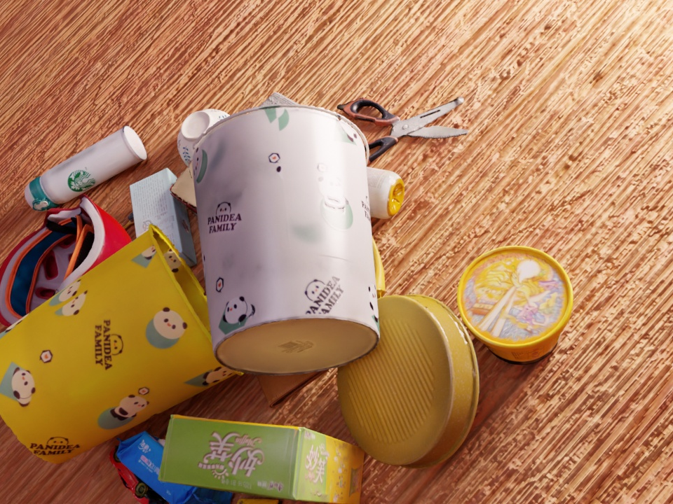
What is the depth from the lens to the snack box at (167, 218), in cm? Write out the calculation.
Edges: (169, 169), (187, 264)
Actual span across the line of sight ≈ 15.7 cm
Span in the image = √((187 - 169)² + (264 - 169)²) = 97 px
Focal length ≈ 640 px
Distance from the camera = focal length × actual span / span in the image = 640 × 15.7 / 97 = 103.6 cm
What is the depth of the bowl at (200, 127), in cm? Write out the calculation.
Edges: (225, 112), (184, 164)
Actual span across the line of sight ≈ 11.1 cm
Span in the image = √((225 - 184)² + (164 - 112)²) = 66 px
Distance from the camera = focal length × actual span / span in the image = 640 × 11.1 / 66 = 107.6 cm
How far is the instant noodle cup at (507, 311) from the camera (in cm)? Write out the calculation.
Edges: (516, 246), (516, 363)
Actual span across the line of sight ≈ 13.3 cm
Span in the image = 363 - 246 = 117 px
Distance from the camera = focal length × actual span / span in the image = 640 × 13.3 / 117 = 72.8 cm
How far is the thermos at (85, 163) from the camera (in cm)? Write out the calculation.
Edges: (26, 201), (140, 139)
Actual span across the line of sight ≈ 23.3 cm
Span in the image = √((140 - 26)² + (201 - 139)²) = 130 px
Distance from the camera = focal length × actual span / span in the image = 640 × 23.3 / 130 = 114.7 cm
